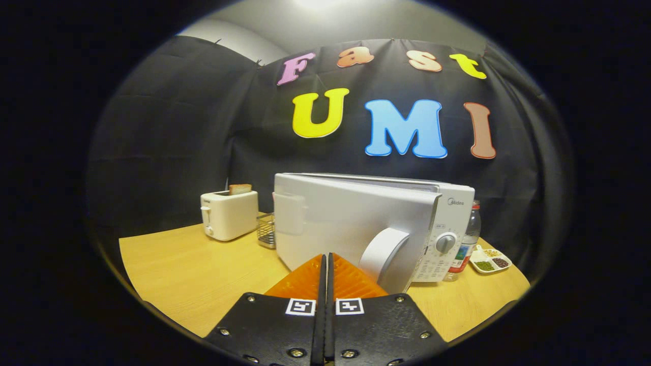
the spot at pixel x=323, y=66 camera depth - 72.9 centimeters
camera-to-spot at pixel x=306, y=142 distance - 76.5 centimeters
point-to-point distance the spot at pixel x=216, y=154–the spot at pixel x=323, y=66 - 89.2 centimeters
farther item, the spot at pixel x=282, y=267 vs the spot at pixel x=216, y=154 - the spot at pixel x=216, y=154
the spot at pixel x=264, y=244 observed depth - 44.4 centimeters
